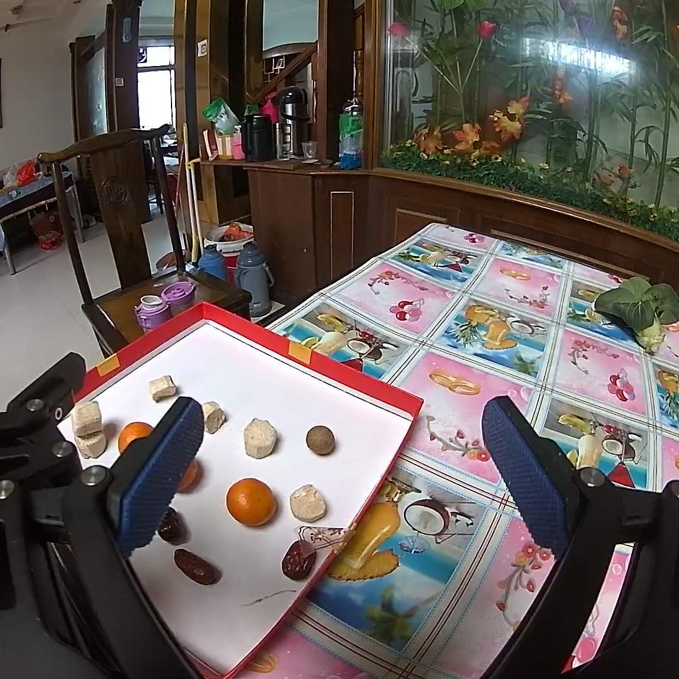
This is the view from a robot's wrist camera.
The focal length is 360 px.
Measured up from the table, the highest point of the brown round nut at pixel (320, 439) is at 1 inch.
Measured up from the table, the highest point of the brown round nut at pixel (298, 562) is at 1 inch.
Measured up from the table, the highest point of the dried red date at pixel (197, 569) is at 1 inch.
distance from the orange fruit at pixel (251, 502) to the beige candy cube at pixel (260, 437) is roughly 2 inches
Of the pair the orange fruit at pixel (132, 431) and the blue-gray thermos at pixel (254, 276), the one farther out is the blue-gray thermos.
